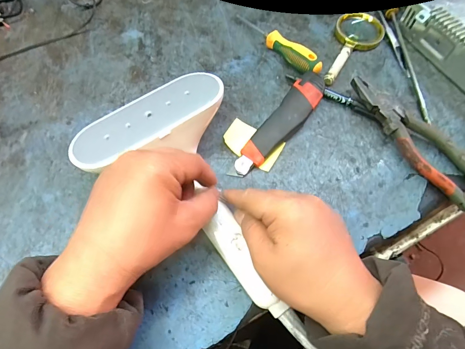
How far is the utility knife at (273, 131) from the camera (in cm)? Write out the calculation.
Edges: (319, 76), (240, 176)
Actual size across the line of sight: about 15.3 cm
Size in the image = sqrt((319 - 240)^2 + (176 - 76)^2) = 127 px
Focal length: about 300 px
Distance = focal length * actual size / size in the image = 300 * 15.3 / 127 = 36.1 cm
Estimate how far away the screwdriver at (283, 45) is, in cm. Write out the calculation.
Edges: (238, 15), (315, 73)
Actual size across the line of sight: about 13.3 cm
Size in the image = sqrt((315 - 238)^2 + (73 - 15)^2) = 96 px
Distance = focal length * actual size / size in the image = 300 * 13.3 / 96 = 41.6 cm
